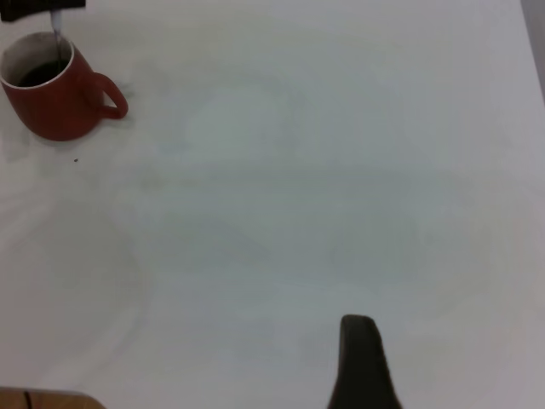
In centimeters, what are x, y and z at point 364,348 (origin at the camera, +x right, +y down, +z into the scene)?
(2.0, 2.9, 10.8)

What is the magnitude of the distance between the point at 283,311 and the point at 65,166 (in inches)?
11.39

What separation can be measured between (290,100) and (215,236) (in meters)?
0.194

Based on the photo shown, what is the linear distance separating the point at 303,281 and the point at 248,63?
290 millimetres

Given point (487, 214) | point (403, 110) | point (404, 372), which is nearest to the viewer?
point (404, 372)

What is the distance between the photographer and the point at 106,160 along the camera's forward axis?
1.887 ft

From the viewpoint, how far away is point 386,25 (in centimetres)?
66.2

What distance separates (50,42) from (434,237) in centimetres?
44.5

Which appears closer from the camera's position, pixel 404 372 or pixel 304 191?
pixel 404 372

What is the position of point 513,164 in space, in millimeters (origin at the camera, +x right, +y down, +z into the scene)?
(262, -48, 558)

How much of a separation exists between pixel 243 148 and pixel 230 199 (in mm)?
66

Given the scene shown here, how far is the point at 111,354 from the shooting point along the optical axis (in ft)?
1.553

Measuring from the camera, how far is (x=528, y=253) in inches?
20.02

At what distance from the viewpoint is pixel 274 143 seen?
0.579 metres

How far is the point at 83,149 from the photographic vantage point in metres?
0.583

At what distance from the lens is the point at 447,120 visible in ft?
1.927

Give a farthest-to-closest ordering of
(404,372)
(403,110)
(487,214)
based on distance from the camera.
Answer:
1. (403,110)
2. (487,214)
3. (404,372)

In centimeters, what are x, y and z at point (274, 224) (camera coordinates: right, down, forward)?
(0.7, 1.6, 53.1)

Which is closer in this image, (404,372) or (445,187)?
(404,372)

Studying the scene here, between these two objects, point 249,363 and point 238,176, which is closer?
point 249,363

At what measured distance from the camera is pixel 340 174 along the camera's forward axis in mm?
558

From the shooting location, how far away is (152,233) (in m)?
0.530

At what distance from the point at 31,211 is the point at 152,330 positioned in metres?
0.189
